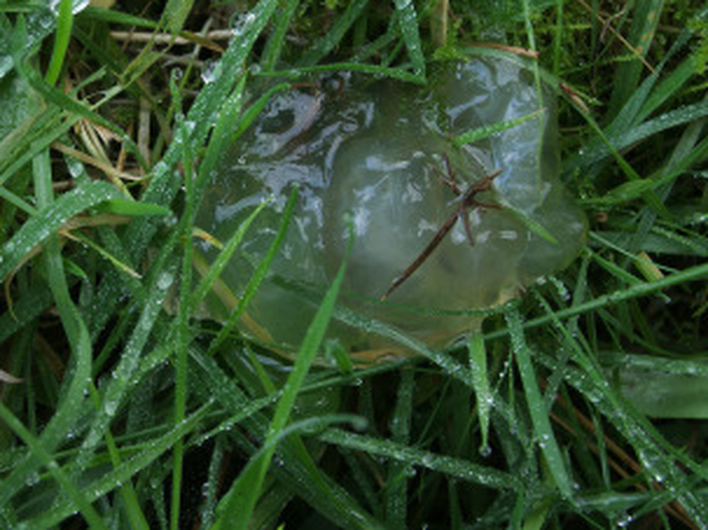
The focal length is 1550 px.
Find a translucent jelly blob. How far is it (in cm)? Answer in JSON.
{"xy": [391, 206], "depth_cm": 26.1}
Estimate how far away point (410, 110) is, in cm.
27.0
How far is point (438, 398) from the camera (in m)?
0.277
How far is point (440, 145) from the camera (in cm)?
26.6
